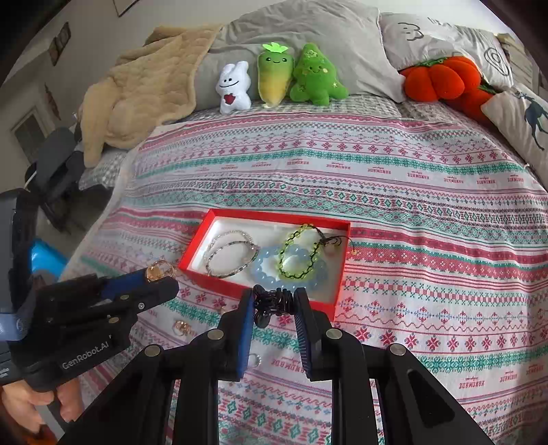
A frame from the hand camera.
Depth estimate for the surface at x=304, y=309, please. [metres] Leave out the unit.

0.095

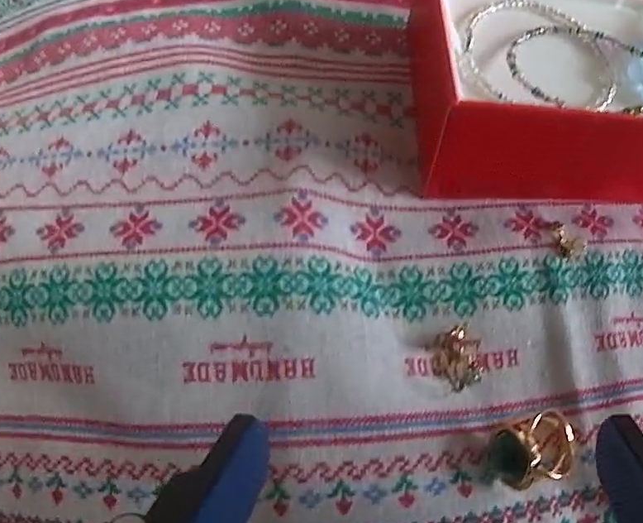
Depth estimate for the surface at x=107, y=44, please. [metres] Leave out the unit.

0.199

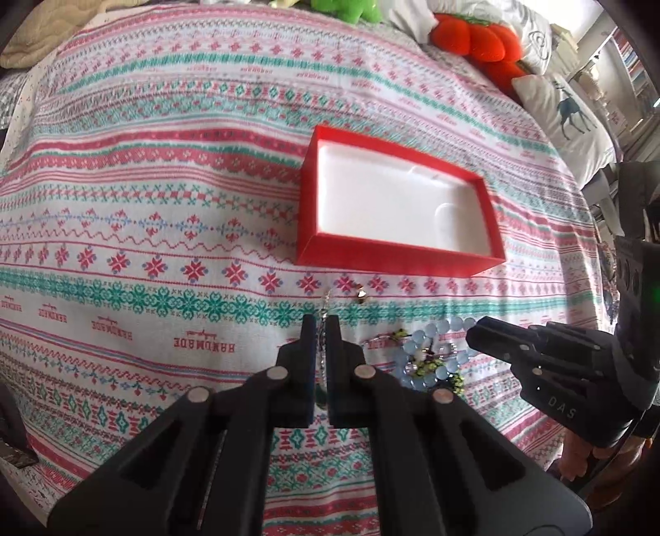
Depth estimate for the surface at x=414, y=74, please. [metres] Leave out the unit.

0.305

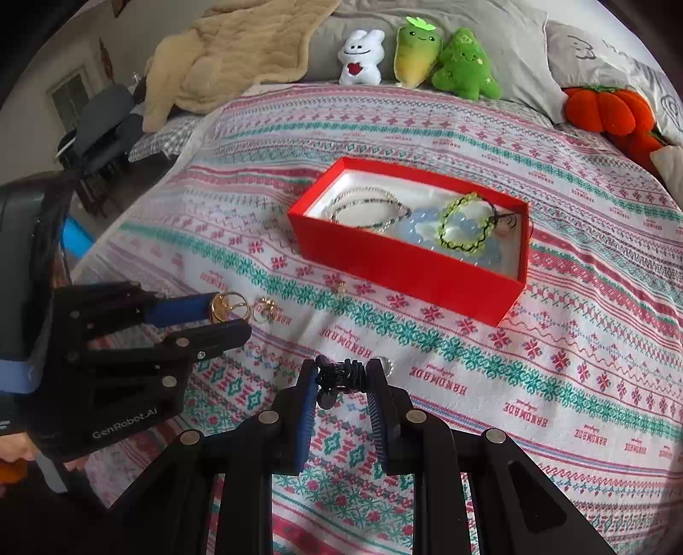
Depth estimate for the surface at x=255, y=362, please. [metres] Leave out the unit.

0.190

